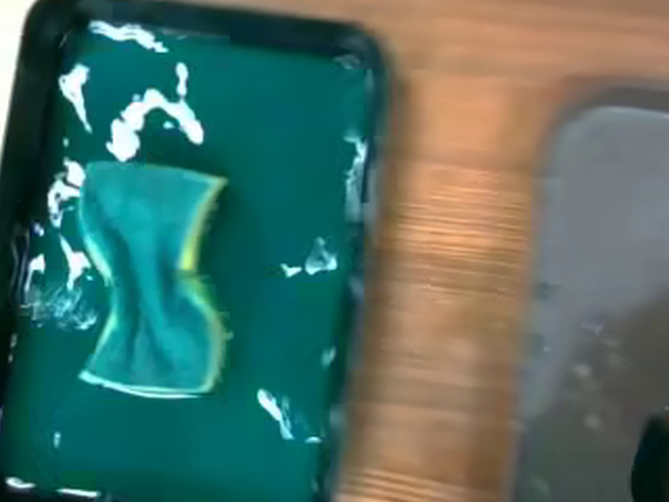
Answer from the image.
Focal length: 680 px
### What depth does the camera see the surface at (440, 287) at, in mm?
376 mm

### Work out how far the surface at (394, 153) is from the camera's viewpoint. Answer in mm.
376 mm

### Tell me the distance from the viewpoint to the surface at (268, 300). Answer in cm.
36.9 cm

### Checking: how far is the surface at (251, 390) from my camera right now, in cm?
36.7 cm

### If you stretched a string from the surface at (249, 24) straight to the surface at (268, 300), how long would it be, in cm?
14.7 cm

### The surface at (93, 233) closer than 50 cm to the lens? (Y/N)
Y

